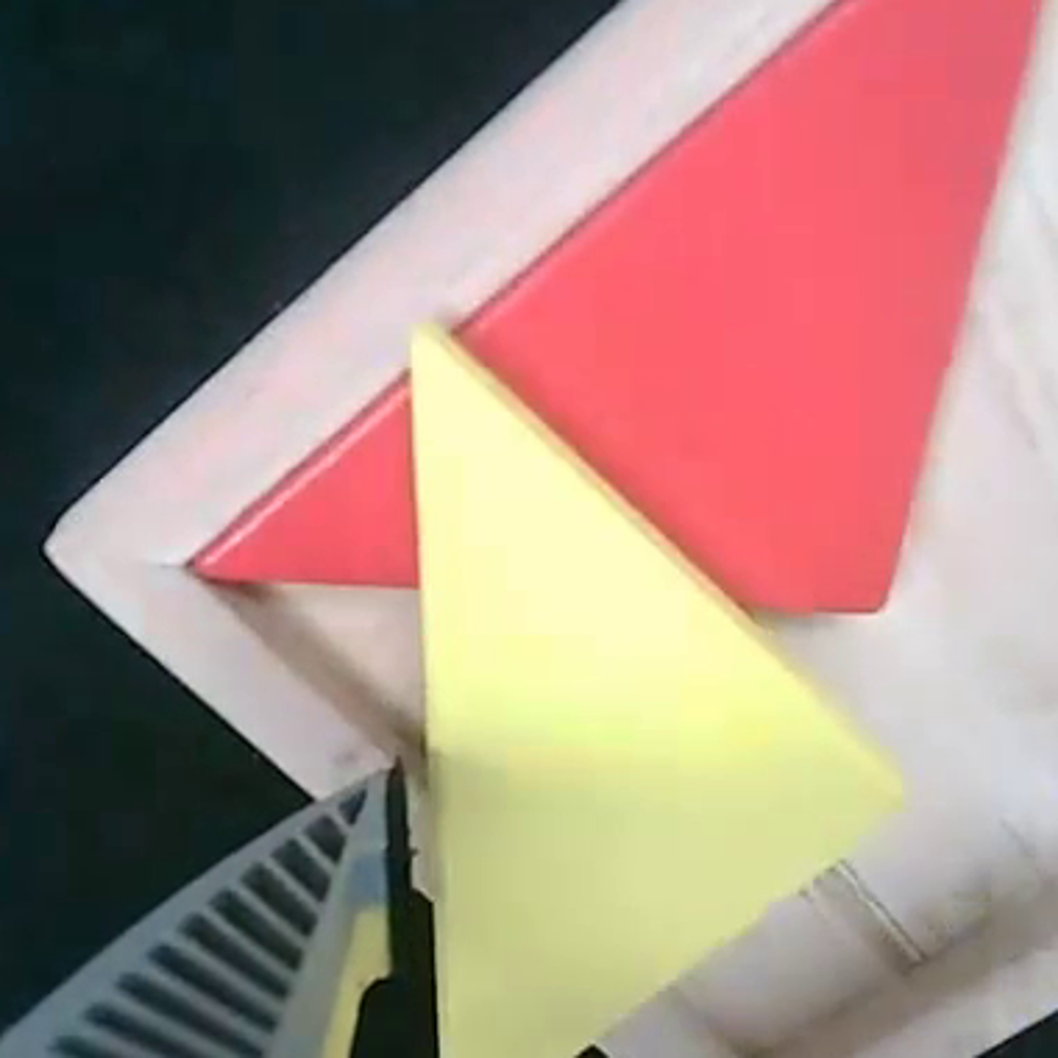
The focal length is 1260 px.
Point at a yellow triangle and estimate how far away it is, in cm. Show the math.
Location: (641, 780)
Edge pixels: (426, 735), (843, 718)
Size in pixels = √((843 − 426)² + (735 − 718)²) = 417 px
Physical size ≈ 4.1 cm
Depth = focal length × physical size / size in pixels = 1260 × 4.1 / 417 = 12.4 cm
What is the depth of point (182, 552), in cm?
12.6
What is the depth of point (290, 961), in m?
0.101
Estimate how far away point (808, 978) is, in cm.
15.8
